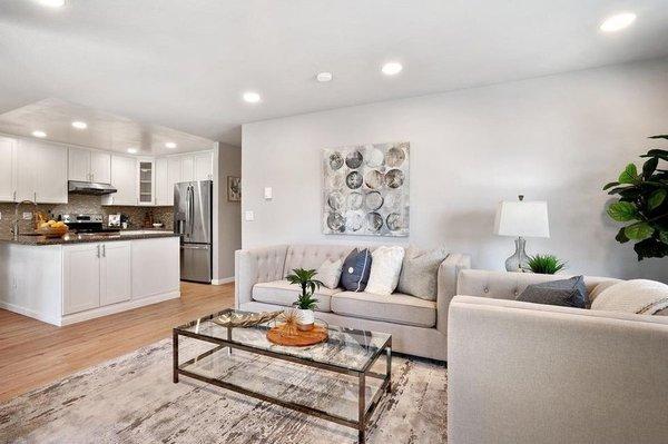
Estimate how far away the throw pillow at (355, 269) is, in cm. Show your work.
Edge pixels: (360, 248), (351, 291)
Physical span ~ 40.5 cm
Span in pixels = sqrt((360 - 351)**2 + (291 - 248)**2) = 44 px
Focal length ~ 320 px
Depth = focal length * physical span / span in pixels = 320 * 40.5 / 44 = 294.5 cm
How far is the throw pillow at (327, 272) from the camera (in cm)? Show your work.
Edge pixels: (329, 259), (329, 289)
Physical span ~ 27.9 cm
Span in pixels = 289 - 259 = 30 px
Depth = focal length * physical span / span in pixels = 320 * 27.9 / 30 = 297.6 cm
